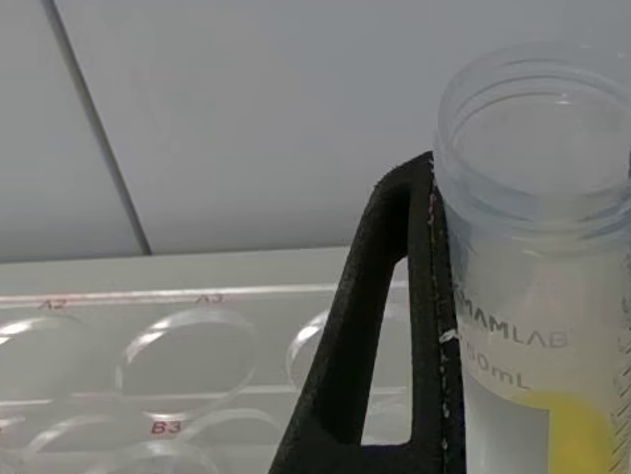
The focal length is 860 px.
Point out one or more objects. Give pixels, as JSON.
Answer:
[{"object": "clear plastic test tube", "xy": [553, 311]}]

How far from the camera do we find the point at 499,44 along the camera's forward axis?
278 mm

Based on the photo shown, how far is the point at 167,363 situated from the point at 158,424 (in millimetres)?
26

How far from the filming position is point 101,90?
311 millimetres

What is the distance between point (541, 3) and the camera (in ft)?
0.876

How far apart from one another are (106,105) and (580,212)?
0.710 feet

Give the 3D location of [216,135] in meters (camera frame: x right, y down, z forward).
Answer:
(-0.033, -0.036, 0.316)

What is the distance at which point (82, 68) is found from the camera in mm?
306

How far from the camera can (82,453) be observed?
25.5 cm

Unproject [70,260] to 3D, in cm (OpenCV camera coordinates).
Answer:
(-9.4, 0.9, 36.3)

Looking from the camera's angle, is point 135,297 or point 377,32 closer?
point 377,32

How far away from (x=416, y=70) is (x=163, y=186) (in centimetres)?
10.6

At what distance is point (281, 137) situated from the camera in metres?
0.312

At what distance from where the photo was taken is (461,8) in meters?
0.272

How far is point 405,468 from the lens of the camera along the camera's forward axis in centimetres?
10.9

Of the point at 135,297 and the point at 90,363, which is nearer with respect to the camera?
the point at 90,363

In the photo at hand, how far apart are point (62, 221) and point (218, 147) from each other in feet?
0.243
